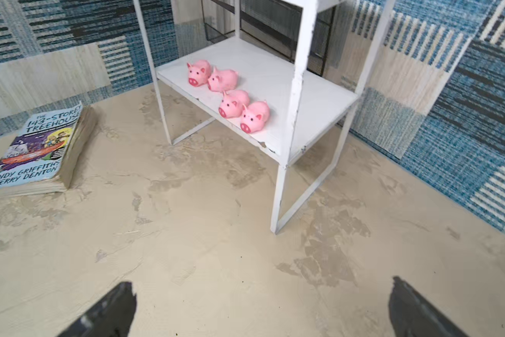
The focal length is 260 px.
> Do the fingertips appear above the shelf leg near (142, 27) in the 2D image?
No.
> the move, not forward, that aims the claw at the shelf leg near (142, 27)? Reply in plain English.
Lining the jaws up with the shelf leg near (142, 27) requires a translation of 18 centimeters to the left and 7 centimeters up.
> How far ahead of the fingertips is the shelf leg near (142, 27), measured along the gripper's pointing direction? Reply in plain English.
The shelf leg near (142, 27) lies ahead of the gripper tips, along the gripper axis, by 37 centimeters.
